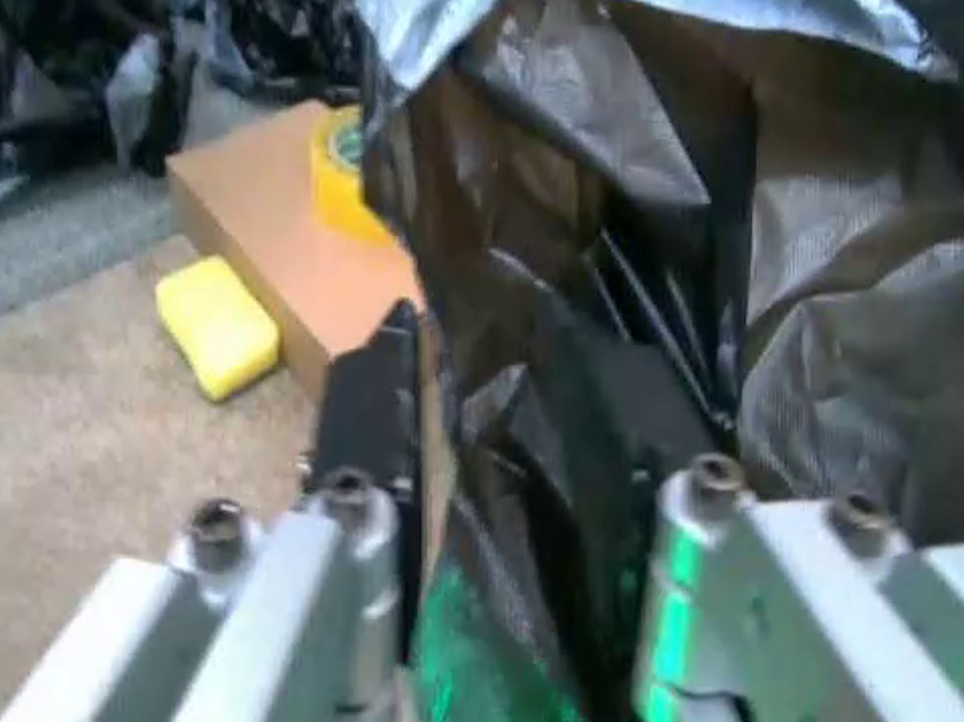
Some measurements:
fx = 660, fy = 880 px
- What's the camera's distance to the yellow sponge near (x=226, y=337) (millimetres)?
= 554
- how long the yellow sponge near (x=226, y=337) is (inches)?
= 4.3
